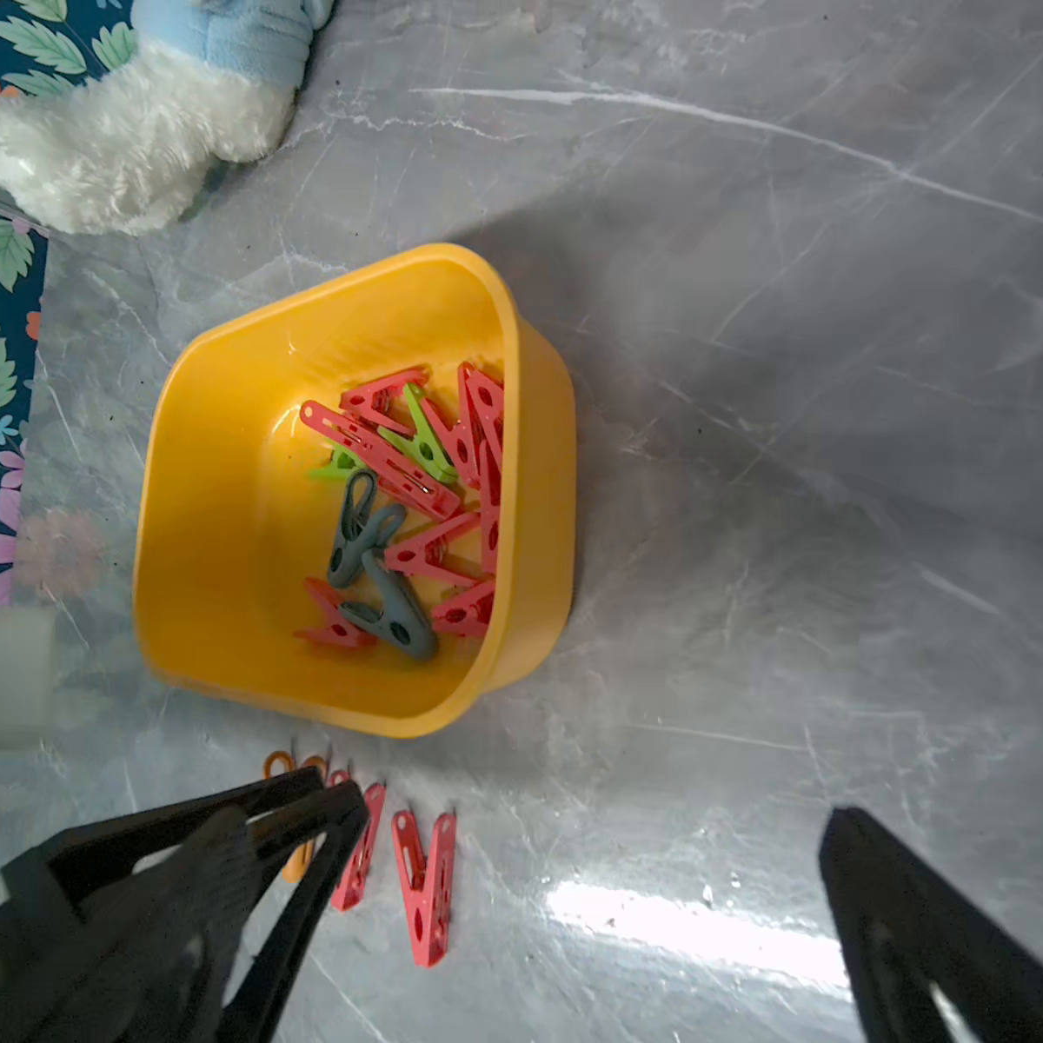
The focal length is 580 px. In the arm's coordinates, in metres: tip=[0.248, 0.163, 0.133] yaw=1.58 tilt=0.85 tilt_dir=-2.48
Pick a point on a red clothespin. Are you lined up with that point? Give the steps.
Red clothespin: pixel (425, 878)
Going straight down, the gripper lands at: (740, 730)
Offset right in the picture ~ -0.138 m
Offset up in the picture ~ -0.072 m
Picture right, in the arm's axes = (cos(yaw), sin(yaw)) = (cos(1.58), sin(1.58)) = (-0.009, 1.000)
Picture up, in the arm's axes = (-sin(yaw), cos(yaw)) = (-1.000, -0.009)
Move = offset right * picture right + offset up * picture up = -0.138 * (-0.009, 1.000) + (-0.072) * (-1.000, -0.009) = (0.073, -0.137) m
Target = tip + move = (0.248, 0.163) + (0.073, -0.137) = (0.321, 0.026) m
Length of the move = sqrt(0.073**2 + (-0.137)**2) = 0.155 m
Lined up (within 0.02 m)? 0.155 >= 0.02, so no
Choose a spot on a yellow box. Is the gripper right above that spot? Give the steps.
Yellow box: pixel (234, 515)
Going straight down, the gripper lands at: (740, 730)
Offset right in the picture ~ -0.267 m
Offset up in the picture ~ 0.087 m
Picture right, in the arm's axes = (cos(yaw), sin(yaw)) = (cos(1.58), sin(1.58)) = (-0.009, 1.000)
Picture up, in the arm's axes = (-sin(yaw), cos(yaw)) = (-1.000, -0.009)
Move = offset right * picture right + offset up * picture up = -0.267 * (-0.009, 1.000) + 0.087 * (-1.000, -0.009) = (-0.085, -0.268) m
Target = tip + move = (0.248, 0.163) + (-0.085, -0.268) = (0.163, -0.105) m
Length of the move = sqrt((-0.085)**2 + (-0.268)**2) = 0.281 m
Lined up (within 0.02 m)? 0.281 >= 0.02, so no
